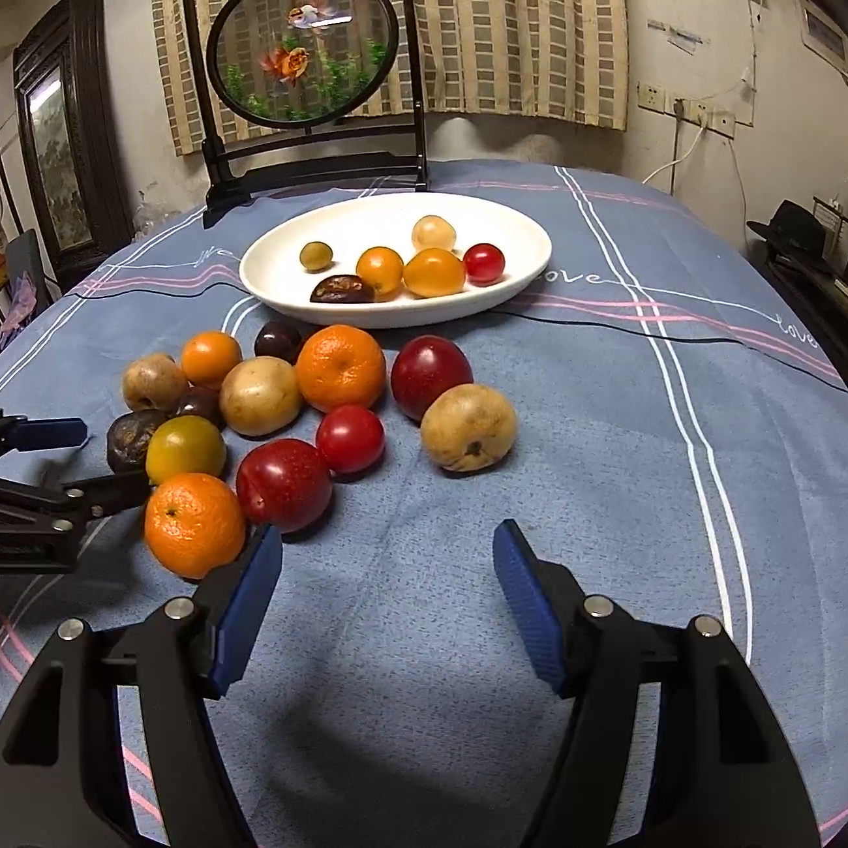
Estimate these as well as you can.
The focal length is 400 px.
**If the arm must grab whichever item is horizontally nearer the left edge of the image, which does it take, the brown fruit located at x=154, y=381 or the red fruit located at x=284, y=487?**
the brown fruit

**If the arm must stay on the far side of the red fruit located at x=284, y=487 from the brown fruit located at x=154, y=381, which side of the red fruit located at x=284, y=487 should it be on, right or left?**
right

